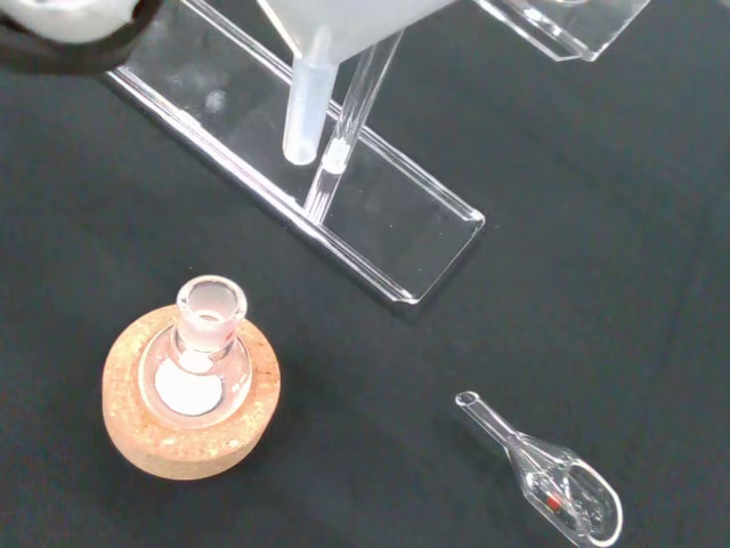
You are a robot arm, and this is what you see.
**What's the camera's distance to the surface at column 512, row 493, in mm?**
373

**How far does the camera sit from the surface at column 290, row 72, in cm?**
49.4

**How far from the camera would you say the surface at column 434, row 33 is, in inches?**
22.7

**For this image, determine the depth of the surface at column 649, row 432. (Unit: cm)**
42.5

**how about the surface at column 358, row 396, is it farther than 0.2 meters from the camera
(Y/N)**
Y

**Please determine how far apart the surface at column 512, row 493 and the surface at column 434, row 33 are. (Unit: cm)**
37.7

